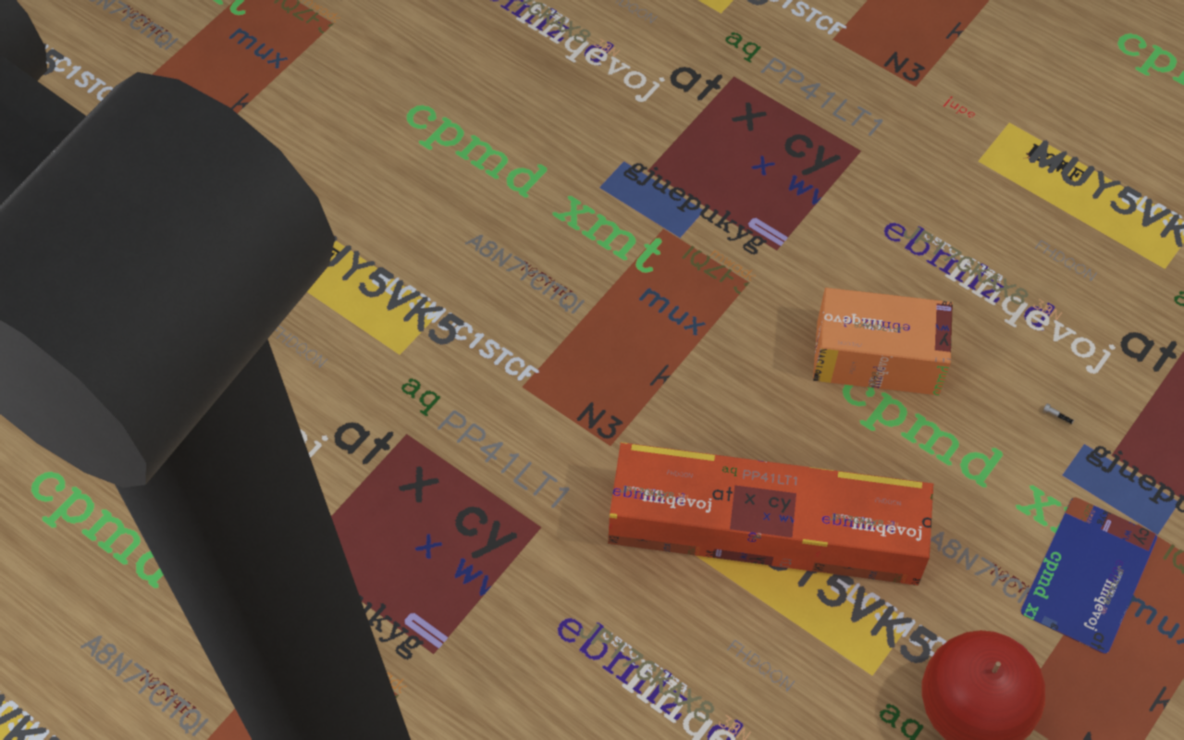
Euclidean distance the box at pixel (883, 341) to the card at pixel (1089, 574) ... 7.1 inches
the spot at pixel (829, 188) depth ... 49.5 inches
estimated depth of the spot at pixel (191, 430) ... 17.6 inches
closest between the bolt at pixel (1056, 413) and the spot at pixel (256, 329) ... the spot at pixel (256, 329)
distance between the spot at pixel (394, 590) and the spot at pixel (191, 430) ... 26.4 inches
